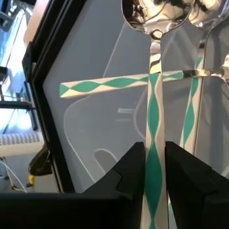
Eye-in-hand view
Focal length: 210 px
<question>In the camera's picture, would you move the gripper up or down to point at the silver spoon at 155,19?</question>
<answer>up</answer>
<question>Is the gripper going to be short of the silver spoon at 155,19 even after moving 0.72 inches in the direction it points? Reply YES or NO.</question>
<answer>YES</answer>
